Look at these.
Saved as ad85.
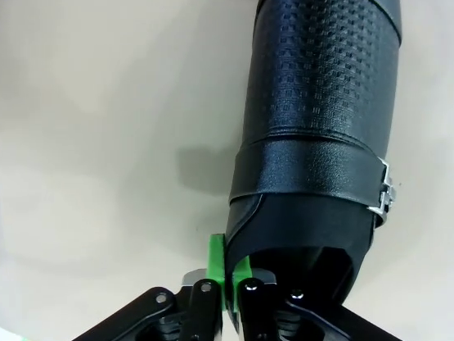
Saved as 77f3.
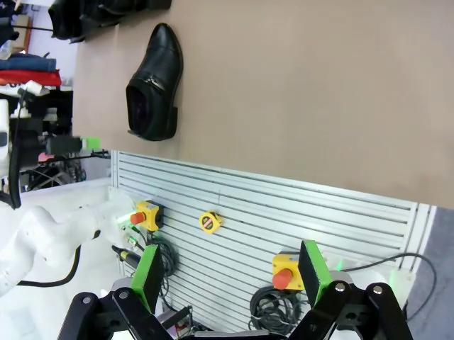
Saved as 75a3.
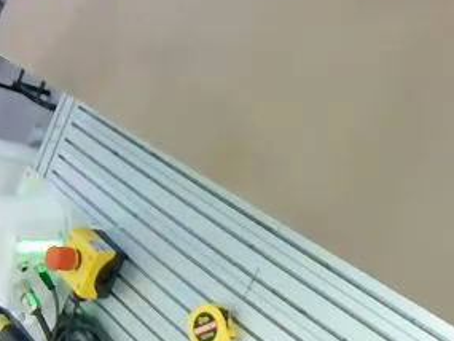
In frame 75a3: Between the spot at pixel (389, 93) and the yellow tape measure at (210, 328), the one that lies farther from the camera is the yellow tape measure at (210, 328).
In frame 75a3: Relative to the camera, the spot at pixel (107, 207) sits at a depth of 87.5 cm.
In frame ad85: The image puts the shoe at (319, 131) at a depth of 11.2 cm.
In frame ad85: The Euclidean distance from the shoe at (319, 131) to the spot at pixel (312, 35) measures 4.1 cm.
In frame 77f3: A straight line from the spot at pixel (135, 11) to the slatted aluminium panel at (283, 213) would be 60.2 cm long.
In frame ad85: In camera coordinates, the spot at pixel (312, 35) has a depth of 11.2 cm.
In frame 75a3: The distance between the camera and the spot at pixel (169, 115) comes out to 62.4 cm.
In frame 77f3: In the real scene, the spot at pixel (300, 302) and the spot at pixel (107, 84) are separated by 81.8 cm, point to point.
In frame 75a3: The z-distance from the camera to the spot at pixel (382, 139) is 46.4 cm.
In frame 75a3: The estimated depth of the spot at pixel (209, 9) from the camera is 61.4 cm.
